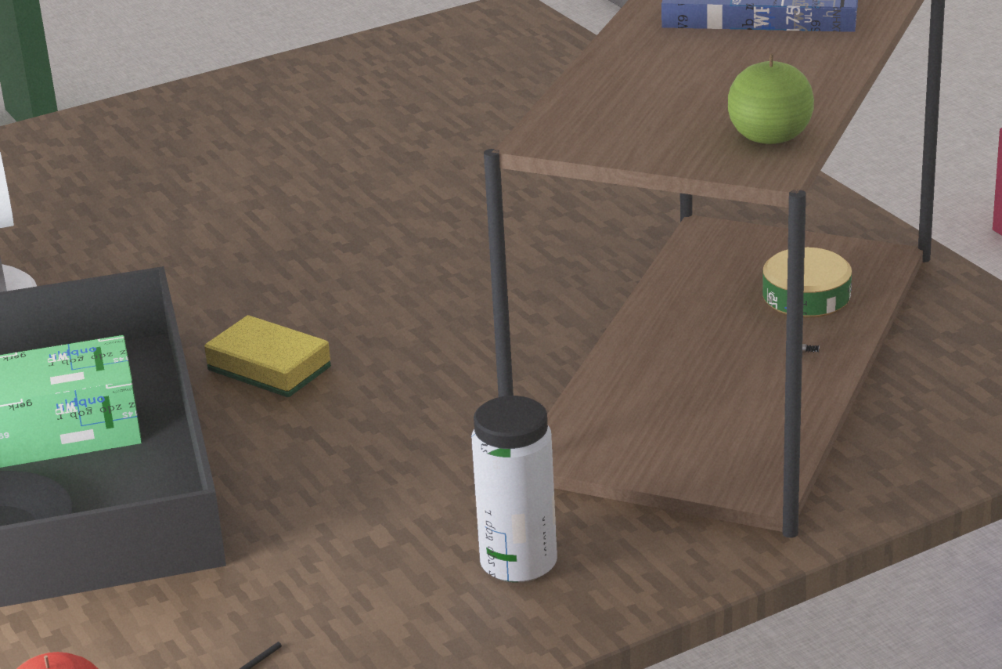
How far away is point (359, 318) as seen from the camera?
2.162 metres

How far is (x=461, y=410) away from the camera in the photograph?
2.007 meters

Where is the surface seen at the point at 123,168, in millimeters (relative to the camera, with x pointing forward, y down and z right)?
(2482, -189, -430)

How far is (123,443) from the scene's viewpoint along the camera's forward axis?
6.487 feet

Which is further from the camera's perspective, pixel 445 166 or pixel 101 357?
pixel 445 166

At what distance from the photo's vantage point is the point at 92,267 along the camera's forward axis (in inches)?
89.80

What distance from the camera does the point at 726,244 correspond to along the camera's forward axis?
2226 millimetres

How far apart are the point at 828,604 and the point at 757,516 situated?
51.56 inches

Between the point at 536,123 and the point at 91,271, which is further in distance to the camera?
the point at 91,271

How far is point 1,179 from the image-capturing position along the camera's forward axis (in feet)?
6.790

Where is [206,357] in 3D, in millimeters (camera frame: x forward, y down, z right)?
(2084, 22, -281)

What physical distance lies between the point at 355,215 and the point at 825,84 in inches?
26.98

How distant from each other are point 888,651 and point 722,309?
3.416 feet

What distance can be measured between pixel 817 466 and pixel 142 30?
11.276ft

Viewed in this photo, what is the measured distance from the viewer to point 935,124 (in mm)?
2123

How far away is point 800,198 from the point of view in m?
1.652

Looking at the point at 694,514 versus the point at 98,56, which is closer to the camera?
the point at 694,514

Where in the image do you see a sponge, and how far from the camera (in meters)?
[268, 356], 2.052 meters
